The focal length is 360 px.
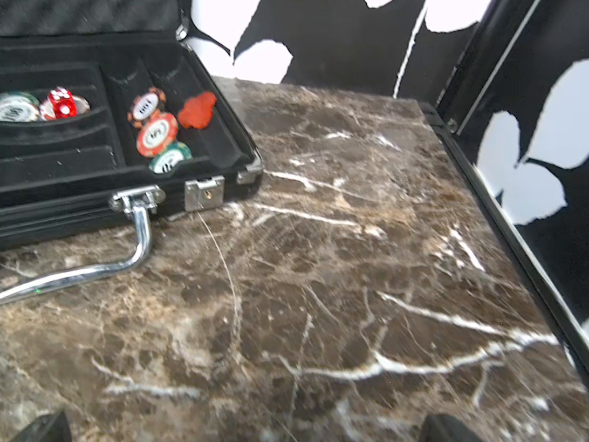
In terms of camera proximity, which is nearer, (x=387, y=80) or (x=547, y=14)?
(x=547, y=14)

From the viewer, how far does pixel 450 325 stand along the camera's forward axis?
0.257 meters

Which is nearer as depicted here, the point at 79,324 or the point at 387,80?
the point at 79,324

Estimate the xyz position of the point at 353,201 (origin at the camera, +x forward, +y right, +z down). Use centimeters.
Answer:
(32.1, 4.8, -1.6)

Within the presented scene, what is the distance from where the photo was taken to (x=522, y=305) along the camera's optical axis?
0.284 m

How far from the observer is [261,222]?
28.0cm

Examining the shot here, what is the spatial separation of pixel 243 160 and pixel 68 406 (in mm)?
178

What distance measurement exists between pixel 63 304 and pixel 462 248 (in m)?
0.291

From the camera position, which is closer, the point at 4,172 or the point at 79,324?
the point at 79,324

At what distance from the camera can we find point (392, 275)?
0.902 ft

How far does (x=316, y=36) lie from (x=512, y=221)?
292 mm

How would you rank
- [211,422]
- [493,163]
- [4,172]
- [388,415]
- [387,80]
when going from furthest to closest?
[387,80], [493,163], [4,172], [388,415], [211,422]

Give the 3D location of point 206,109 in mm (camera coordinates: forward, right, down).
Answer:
(317, -81, -93)

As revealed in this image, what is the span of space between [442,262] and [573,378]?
9.5 cm

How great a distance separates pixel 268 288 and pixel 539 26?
39.7 centimetres

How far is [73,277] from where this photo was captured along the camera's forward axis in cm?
20.3

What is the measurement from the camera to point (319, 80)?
1.590ft

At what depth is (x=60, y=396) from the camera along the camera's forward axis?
0.167 metres

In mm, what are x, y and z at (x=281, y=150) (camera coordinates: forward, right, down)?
(347, -15, -62)

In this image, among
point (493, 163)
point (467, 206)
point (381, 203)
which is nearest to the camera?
point (381, 203)

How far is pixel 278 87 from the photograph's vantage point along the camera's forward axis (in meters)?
0.429

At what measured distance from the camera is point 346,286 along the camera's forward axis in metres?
0.258

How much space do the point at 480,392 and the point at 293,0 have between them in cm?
39.1
